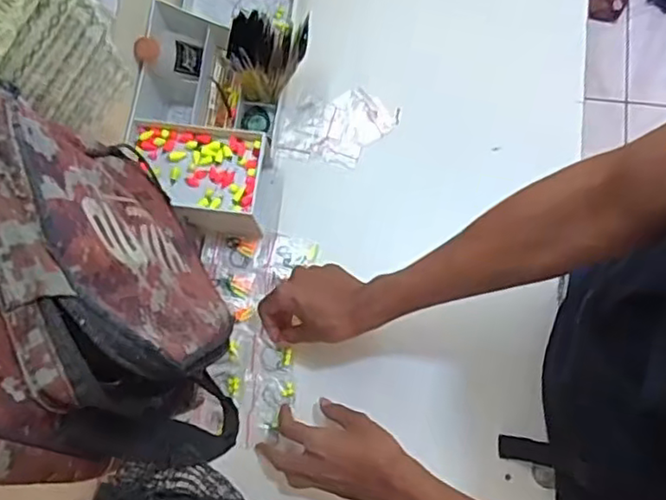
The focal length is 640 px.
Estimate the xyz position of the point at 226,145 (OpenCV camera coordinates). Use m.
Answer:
(-0.112, -0.109, 0.665)

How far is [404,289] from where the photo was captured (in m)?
0.543

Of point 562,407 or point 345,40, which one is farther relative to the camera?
point 345,40

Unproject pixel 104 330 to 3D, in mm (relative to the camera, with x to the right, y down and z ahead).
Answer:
(-89, 31, 248)

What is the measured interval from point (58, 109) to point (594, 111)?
1.352m

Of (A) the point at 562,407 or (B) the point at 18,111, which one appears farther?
(A) the point at 562,407

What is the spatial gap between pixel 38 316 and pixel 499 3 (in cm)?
83.2

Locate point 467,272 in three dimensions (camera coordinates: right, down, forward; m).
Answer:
(0.107, 0.018, 0.507)

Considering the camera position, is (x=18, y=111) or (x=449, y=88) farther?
(x=449, y=88)

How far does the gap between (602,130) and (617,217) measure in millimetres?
1190

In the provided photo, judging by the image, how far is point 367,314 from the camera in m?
0.568

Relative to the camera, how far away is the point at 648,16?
5.034 ft

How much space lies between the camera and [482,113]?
1.032 m

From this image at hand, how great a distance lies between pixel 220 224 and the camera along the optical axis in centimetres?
73.4

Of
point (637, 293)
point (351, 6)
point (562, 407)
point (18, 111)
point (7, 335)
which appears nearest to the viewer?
point (7, 335)

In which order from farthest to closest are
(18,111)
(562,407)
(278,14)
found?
1. (278,14)
2. (562,407)
3. (18,111)

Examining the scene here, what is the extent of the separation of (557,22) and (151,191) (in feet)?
2.320

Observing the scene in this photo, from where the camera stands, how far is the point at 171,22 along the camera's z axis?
2.304 ft

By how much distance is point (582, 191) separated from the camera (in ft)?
1.399

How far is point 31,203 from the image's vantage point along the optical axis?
0.245 meters

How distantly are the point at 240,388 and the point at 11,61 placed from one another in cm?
43.7

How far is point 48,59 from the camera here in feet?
1.231

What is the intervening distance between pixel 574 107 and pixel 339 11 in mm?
393
